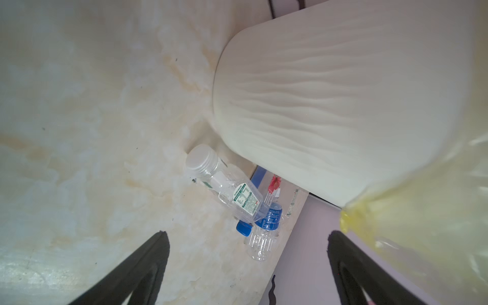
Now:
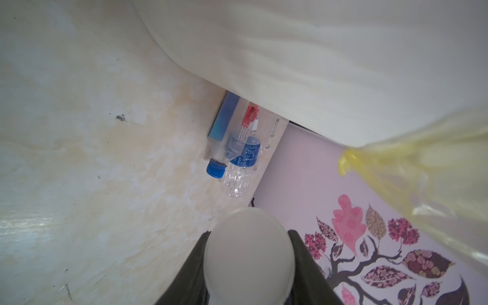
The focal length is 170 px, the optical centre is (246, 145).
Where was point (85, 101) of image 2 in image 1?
[182, 170]
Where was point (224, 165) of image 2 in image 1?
[251, 224]
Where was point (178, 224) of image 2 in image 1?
[206, 280]
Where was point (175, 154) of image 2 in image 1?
[217, 210]
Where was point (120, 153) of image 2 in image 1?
[188, 204]
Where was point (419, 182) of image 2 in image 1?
[370, 223]
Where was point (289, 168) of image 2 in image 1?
[312, 242]
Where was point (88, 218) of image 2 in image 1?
hidden
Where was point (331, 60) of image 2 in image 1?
[314, 160]
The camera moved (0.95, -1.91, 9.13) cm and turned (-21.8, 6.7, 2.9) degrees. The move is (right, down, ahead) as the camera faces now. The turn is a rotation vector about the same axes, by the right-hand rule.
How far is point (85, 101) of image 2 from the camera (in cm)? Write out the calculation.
Same point in image 1: (182, 170)
Lens distortion: small
Without the rotation = (182, 170) rotated by (21.8, -6.7, -2.9) degrees = (157, 108)
Parallax in x = 157 - 85 = 72 px
Pixels from centre = 157 - 246 = -89 px
Depth = (focal length * move right - pixels from centre * move ahead) / parallax = (170 * 0.95 - (-89) * 9.13) / 72 = (161.5 - (-812.57)) / 72 = 974.07 / 72 = 13.5 cm
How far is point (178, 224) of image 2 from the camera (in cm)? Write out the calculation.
Same point in image 1: (206, 280)
Lens distortion: small, but non-square pixels can throw off triangulation
Depth ≈ 31.4 cm
